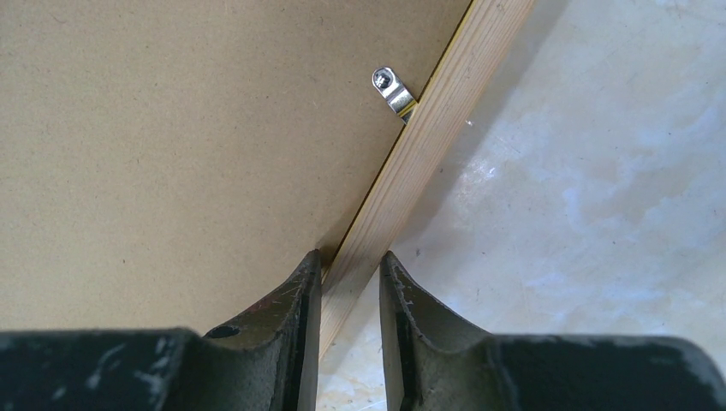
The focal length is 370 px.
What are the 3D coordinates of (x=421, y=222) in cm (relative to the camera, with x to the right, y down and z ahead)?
(2.3, 0.6, 14.8)

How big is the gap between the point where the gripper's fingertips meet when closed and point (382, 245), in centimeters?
1.5

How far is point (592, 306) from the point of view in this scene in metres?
0.152

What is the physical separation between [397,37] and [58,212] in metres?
0.162

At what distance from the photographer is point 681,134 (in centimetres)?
12.4

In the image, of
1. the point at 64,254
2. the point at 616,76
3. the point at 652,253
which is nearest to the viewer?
the point at 616,76

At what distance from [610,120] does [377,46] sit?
83 mm

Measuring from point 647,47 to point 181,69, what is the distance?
0.155 metres

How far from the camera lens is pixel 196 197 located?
14.9 cm

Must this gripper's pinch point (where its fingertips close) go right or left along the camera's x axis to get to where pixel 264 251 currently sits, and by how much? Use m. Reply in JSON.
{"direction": "left", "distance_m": 0.038}

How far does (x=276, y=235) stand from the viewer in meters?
0.151

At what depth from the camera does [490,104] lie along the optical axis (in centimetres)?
12.9

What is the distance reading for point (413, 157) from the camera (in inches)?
4.94

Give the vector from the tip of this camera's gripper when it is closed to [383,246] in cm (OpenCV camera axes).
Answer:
(1.2, -0.6, -0.7)

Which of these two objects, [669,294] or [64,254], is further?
[64,254]

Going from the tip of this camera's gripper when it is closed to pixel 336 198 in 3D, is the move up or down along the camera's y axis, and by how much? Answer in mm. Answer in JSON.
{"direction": "up", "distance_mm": 24}

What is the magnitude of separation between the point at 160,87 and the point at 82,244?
0.287 feet

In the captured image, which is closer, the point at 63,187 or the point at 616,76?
the point at 616,76

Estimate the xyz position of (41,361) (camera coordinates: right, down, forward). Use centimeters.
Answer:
(-2.8, 1.3, 3.2)

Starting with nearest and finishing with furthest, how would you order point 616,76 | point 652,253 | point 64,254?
point 616,76, point 652,253, point 64,254

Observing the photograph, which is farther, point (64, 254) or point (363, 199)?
point (64, 254)

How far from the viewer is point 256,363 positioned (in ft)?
0.152

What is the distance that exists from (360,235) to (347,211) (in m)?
0.011

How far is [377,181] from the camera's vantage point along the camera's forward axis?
13.3cm

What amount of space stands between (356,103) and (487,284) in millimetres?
92

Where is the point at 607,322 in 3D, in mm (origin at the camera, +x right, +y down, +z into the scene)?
(103, 48, 154)

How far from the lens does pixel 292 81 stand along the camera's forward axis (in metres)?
0.127
